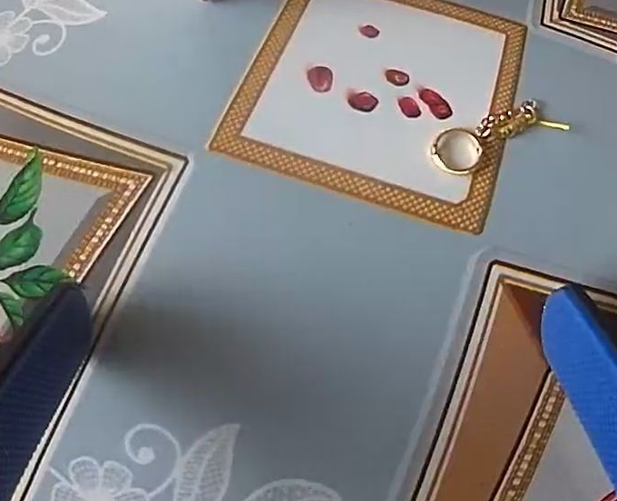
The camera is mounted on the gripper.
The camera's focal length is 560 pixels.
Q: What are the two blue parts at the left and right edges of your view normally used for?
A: Gripping and picking up objects
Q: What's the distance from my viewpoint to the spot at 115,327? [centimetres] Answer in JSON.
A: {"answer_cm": 12}
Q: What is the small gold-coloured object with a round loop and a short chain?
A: It looks like a keyring or keychain with a metal ring.
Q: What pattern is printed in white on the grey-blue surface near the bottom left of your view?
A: It is a lacy pattern of a flower with leaves and a curling stem.
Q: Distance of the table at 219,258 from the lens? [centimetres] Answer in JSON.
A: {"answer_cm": 12}
